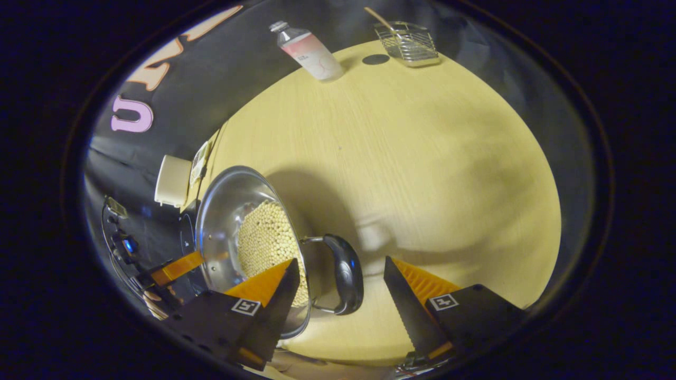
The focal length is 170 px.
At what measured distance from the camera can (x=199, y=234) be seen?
237 mm

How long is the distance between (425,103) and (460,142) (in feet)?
0.261

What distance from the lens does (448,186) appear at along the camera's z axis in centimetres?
15.5

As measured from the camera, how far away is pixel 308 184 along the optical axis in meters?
0.233

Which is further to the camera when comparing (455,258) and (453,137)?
(453,137)

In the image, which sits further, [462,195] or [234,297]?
[462,195]

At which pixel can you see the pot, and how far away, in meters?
(222,222), 0.265 meters

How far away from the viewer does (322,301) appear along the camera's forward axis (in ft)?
0.610

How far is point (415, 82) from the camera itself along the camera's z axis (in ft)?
0.611

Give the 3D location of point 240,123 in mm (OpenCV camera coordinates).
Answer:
(-282, -231, 390)

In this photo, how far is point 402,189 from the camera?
17.7 centimetres

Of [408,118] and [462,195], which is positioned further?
[408,118]

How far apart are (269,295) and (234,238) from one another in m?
0.251

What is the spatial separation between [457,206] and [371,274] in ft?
0.420

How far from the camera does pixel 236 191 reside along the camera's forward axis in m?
0.245

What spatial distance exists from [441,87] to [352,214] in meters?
0.248

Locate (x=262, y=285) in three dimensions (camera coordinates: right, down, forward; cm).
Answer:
(-5.3, 7.2, 9.3)

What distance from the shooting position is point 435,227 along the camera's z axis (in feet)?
0.503
